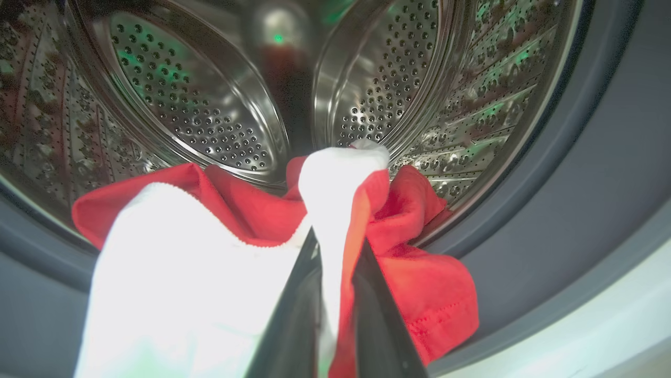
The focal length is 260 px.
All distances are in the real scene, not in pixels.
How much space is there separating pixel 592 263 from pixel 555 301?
2.7 centimetres

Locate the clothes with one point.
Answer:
(419, 284)

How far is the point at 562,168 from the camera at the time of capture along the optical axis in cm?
13.7

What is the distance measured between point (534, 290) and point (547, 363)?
0.088m

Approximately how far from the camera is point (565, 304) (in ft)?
0.425

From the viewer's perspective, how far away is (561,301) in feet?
0.425

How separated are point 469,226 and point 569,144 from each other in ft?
0.247

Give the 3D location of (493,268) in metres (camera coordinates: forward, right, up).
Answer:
(0.160, 0.099, -0.042)

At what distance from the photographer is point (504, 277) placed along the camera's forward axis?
6.04 inches

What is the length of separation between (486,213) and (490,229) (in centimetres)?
1.2

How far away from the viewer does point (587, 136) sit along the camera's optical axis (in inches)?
4.97

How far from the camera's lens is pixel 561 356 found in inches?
6.81

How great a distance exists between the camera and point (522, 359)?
0.176 metres

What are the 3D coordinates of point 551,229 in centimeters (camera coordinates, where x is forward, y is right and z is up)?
(13.8, 11.9, -1.5)

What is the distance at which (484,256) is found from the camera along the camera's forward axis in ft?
0.552

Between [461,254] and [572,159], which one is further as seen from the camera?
[461,254]
